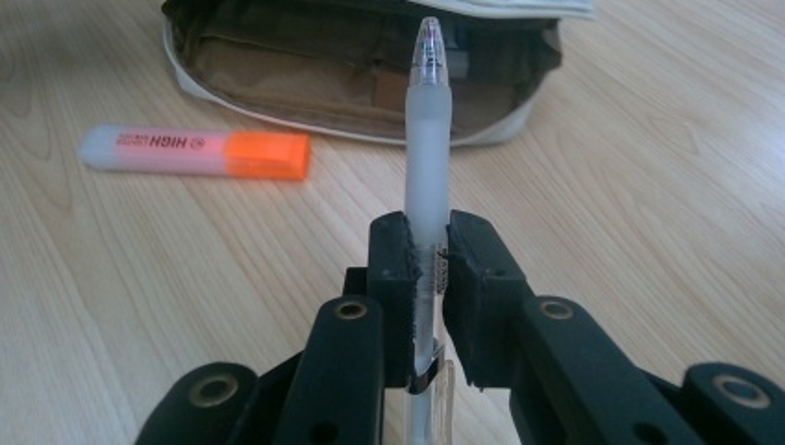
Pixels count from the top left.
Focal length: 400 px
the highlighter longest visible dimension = 11.8cm
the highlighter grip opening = 2.3cm
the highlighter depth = 20.6cm
